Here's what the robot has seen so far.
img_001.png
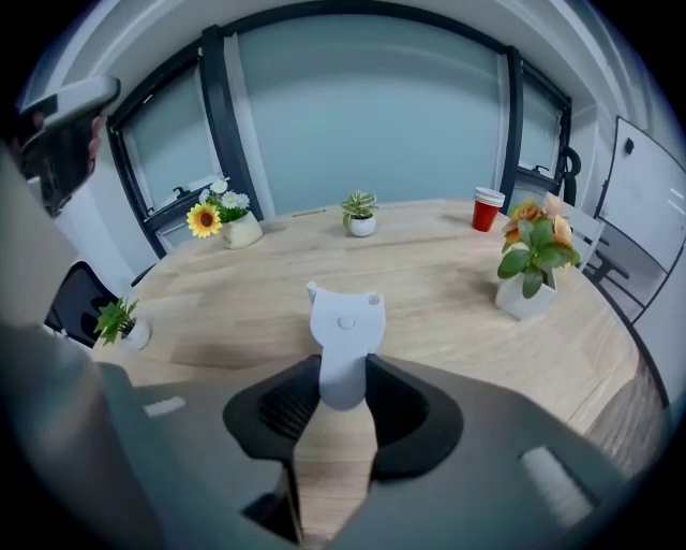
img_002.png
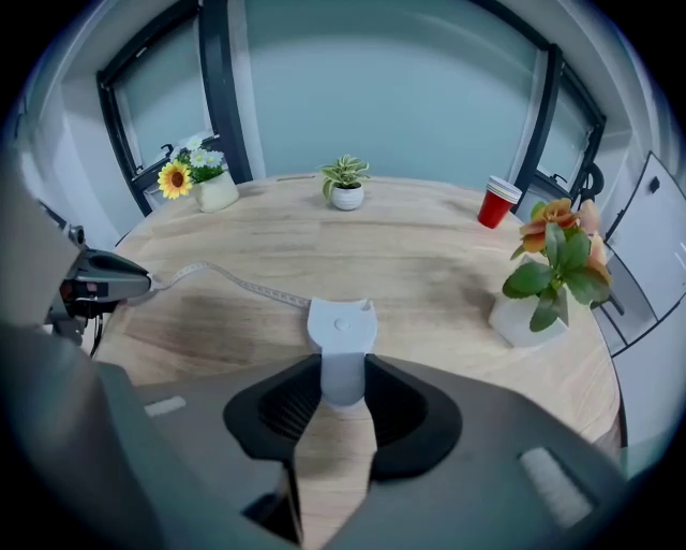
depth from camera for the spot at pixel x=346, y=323 Approximately 119 millimetres.
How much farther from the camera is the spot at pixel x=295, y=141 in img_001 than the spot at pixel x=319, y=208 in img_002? 357 millimetres.
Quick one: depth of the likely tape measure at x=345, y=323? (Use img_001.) Approximately 112 millimetres.
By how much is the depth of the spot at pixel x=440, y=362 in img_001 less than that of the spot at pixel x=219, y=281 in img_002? 37 millimetres.
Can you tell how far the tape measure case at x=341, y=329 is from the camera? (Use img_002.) Approximately 116 millimetres.
